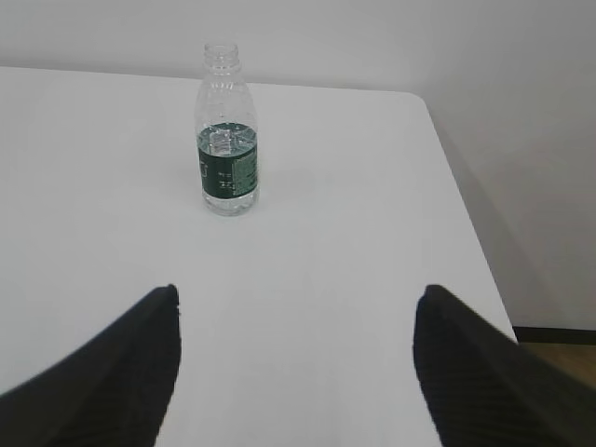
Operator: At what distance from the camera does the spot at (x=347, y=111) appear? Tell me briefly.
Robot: The spot at (x=347, y=111) sits 26.5 inches from the camera.
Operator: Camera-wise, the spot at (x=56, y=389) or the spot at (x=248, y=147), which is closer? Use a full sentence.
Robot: Of the spot at (x=56, y=389) and the spot at (x=248, y=147), the one in front from the camera's view is the spot at (x=56, y=389).
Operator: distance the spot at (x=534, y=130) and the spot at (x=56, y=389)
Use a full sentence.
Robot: distance from the spot at (x=534, y=130) to the spot at (x=56, y=389) is roughly 31.8 inches
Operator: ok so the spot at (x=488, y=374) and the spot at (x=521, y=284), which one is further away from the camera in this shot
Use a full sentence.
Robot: From the camera's viewpoint, the farther of the spot at (x=488, y=374) and the spot at (x=521, y=284) is the spot at (x=521, y=284).
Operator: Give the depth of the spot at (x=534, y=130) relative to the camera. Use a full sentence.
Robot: Relative to the camera, the spot at (x=534, y=130) sits at a depth of 29.5 inches.
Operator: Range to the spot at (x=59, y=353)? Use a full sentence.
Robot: The spot at (x=59, y=353) lies at roughly 14.7 inches from the camera.
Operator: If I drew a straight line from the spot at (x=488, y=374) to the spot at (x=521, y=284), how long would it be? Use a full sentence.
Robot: Measured point to point, the spot at (x=488, y=374) and the spot at (x=521, y=284) are 42.4 inches apart.
